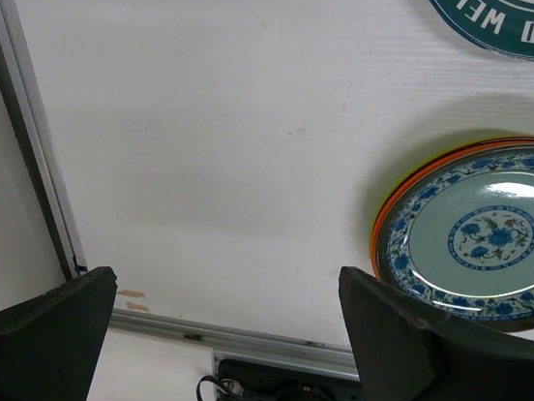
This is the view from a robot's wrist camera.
**Distance between end-effector fingertips and the blue-patterned plate at pixel column 462, row 237 (mm)?**
197 millimetres

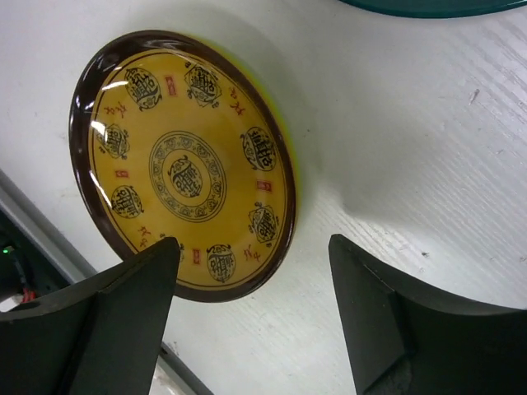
**Distance between end-effector fingertips and the amber plate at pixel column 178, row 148 (mm)?**
73 millimetres

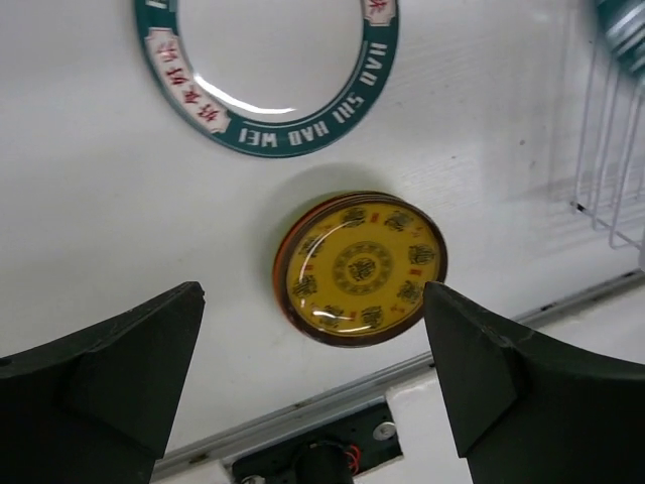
**Distance between end-effector fingertips and the amber patterned plate at pixel column 357, row 261 (mm)?**
201 millimetres

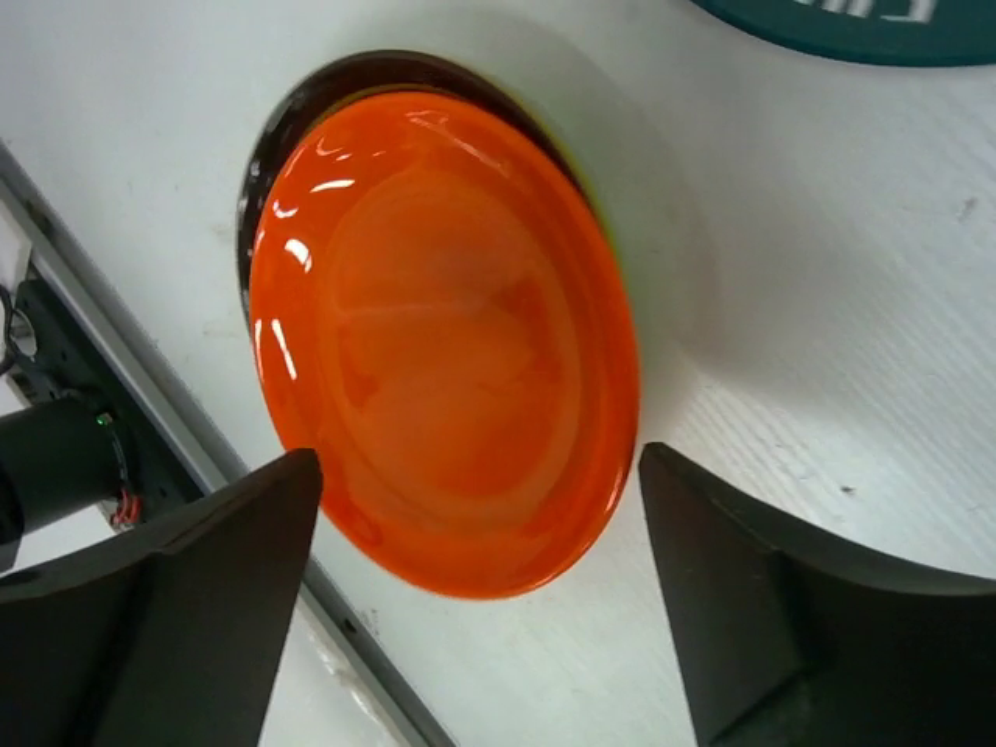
**Distance between end-effector fingertips and the orange plate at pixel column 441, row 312 (mm)?**
60 millimetres

